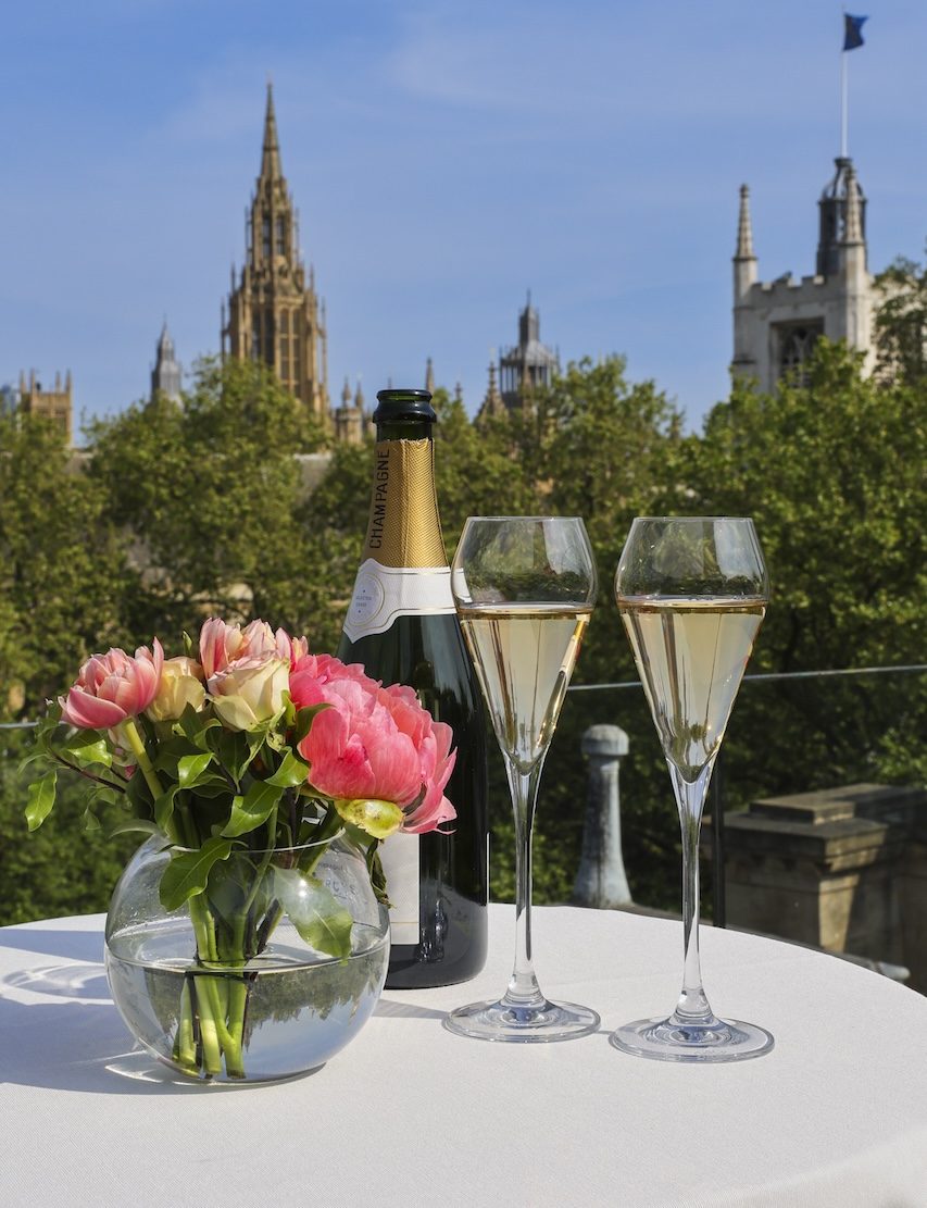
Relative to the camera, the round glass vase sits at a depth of 41.1 inches.
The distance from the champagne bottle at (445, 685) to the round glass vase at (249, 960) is 13.3 inches.
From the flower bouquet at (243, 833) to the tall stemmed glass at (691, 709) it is 8.9 inches.
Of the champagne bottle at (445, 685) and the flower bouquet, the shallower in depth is the flower bouquet.
